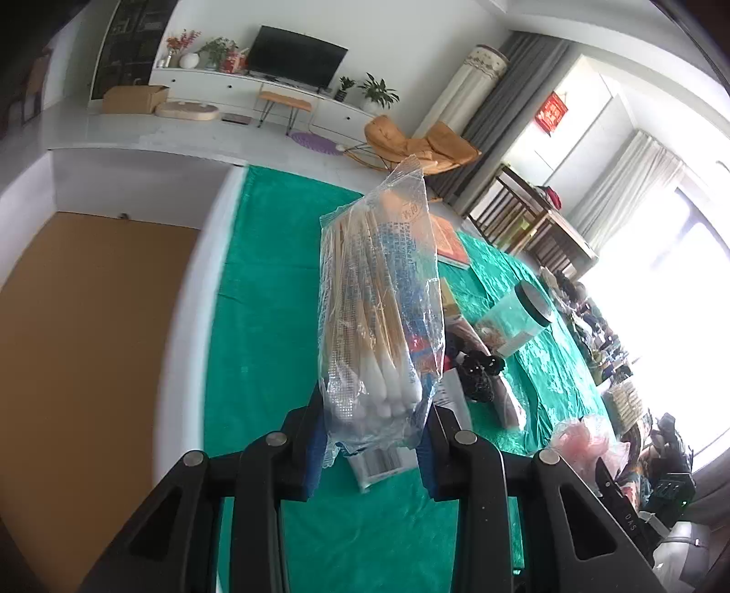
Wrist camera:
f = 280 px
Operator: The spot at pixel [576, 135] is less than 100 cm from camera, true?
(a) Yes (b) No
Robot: b
